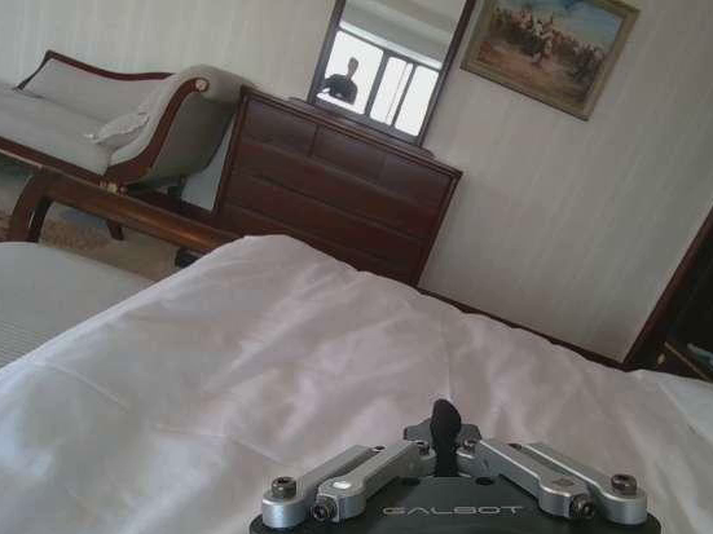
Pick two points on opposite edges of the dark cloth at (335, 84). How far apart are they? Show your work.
Physical span ≈ 18.6 cm
Edge pixels: (324, 80), (356, 93)
Apparent span = √((356 - 324)² + (93 - 80)²) = 35 px
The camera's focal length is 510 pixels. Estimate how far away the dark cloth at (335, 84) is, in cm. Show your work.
Depth = focal length × physical span / apparent span = 510 × 18.6 / 35 = 271.0 cm
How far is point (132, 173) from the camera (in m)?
2.335
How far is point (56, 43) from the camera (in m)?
2.816
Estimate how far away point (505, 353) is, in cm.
107.8
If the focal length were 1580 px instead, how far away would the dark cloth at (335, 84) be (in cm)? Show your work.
Depth = focal length × physical span / apparent span = 1580 × 18.6 / 35 = 839.7 cm
